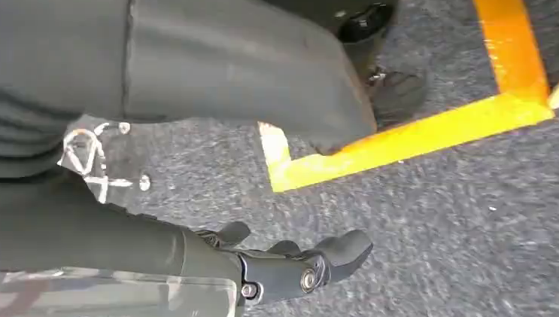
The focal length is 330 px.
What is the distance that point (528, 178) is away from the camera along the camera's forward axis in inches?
19.19

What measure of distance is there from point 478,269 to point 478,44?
36.8cm

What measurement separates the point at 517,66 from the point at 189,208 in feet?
2.56

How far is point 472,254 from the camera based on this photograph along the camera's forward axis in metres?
0.53

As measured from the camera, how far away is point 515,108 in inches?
19.58

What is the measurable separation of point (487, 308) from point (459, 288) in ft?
0.16

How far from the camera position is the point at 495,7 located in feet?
1.68

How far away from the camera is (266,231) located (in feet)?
2.46

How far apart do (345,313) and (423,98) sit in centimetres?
44.0

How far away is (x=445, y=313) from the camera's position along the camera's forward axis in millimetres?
547

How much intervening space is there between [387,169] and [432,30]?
0.836 feet

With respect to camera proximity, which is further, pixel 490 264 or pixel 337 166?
pixel 337 166

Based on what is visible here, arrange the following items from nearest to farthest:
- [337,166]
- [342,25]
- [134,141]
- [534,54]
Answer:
[342,25] → [534,54] → [337,166] → [134,141]

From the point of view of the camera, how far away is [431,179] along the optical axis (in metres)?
0.56

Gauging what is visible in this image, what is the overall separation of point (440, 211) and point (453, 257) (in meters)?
0.08

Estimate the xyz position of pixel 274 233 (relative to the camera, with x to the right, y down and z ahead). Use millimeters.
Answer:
(-12, 171, 739)

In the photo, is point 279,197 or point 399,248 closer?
point 399,248

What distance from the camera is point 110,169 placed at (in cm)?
108.9

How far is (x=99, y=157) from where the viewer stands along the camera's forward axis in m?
1.07

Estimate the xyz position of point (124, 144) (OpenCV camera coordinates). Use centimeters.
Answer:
(-49.7, -4.6, 104.7)

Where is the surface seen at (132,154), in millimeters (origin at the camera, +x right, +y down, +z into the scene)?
(-460, -12, 1024)

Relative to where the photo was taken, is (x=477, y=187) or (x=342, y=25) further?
(x=477, y=187)

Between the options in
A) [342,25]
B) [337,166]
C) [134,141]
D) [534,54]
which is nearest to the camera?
[342,25]
